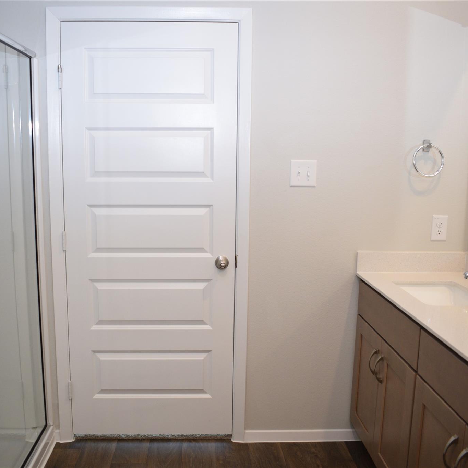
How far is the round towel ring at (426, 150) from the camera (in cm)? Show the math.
Edges: (426, 139), (426, 177)
Real size ≈ 17.9 cm
Size in the image = 177 − 139 = 38 px
Focal length ≈ 530 px
Depth = focal length × real size ÷ size in the image = 530 × 17.9 ÷ 38 = 249.7 cm
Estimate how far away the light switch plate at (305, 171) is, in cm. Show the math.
Edges: (303, 160), (303, 187)
Real size ≈ 12.9 cm
Size in the image = 187 − 160 = 27 px
Depth = focal length × real size ÷ size in the image = 530 × 12.9 ÷ 27 = 253.2 cm
